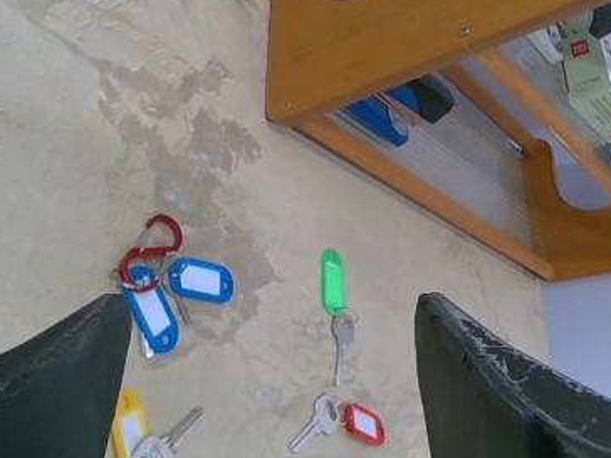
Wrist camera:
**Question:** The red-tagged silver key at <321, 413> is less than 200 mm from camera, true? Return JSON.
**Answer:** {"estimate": false}

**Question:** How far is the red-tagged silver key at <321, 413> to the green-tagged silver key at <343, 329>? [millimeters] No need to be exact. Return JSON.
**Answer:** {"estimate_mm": 65}

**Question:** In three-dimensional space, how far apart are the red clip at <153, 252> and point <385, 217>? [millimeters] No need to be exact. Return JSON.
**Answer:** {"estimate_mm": 256}

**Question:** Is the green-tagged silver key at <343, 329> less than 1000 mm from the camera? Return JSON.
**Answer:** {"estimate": true}

